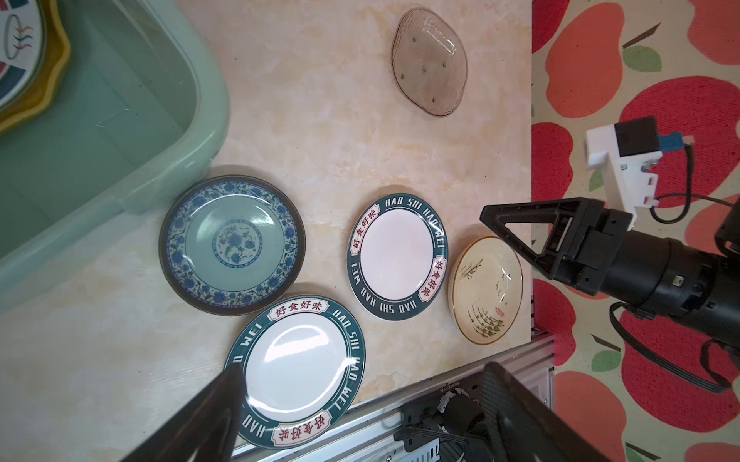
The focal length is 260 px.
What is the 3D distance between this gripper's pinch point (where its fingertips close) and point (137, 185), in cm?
12.9

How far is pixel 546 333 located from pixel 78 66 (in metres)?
0.865

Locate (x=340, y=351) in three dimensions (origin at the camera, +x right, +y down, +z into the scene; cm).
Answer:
(-3.3, 16.7, 36.7)

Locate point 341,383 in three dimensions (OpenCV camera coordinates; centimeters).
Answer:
(-3.3, 20.8, 36.6)

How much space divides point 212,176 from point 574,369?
0.763 m

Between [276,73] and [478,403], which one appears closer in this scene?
[276,73]

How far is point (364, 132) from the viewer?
1.249 feet

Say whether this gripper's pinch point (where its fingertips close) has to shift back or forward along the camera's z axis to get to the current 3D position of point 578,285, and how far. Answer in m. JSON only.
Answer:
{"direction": "forward", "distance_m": 0.110}

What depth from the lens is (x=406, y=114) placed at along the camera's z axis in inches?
16.22

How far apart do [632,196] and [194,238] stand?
432 mm

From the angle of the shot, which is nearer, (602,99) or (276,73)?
(276,73)

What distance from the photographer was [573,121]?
1.740 ft

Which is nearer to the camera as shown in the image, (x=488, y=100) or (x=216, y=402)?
(x=216, y=402)

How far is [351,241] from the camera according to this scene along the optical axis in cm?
35.9

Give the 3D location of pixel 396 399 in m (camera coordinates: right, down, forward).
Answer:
(0.052, 0.261, 0.416)

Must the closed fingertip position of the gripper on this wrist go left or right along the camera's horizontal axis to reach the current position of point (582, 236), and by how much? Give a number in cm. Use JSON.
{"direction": "right", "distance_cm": 17.1}

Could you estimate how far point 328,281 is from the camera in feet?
1.196

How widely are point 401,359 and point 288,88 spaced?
1.339 ft

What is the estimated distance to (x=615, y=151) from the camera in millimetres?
224

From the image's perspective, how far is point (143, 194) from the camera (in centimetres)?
12.4

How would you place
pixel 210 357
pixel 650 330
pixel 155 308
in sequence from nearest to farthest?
pixel 155 308, pixel 210 357, pixel 650 330

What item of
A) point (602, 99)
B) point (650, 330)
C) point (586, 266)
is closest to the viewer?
point (586, 266)

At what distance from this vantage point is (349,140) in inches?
14.62

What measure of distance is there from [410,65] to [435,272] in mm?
315

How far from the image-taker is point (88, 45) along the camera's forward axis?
25.0 cm

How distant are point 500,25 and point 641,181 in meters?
0.426

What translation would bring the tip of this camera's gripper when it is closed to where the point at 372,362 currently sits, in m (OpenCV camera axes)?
(0.013, 0.145, 0.302)
